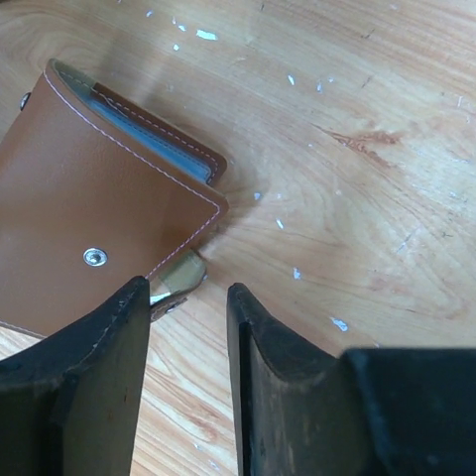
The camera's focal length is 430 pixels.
<question>fingertips to the card holder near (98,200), forward component along the gripper's axis only in centimetres? Number only.</question>
<answer>2.1</answer>
<question>Where's the card holder relative to the claw, left or right?</question>
<answer>left</answer>
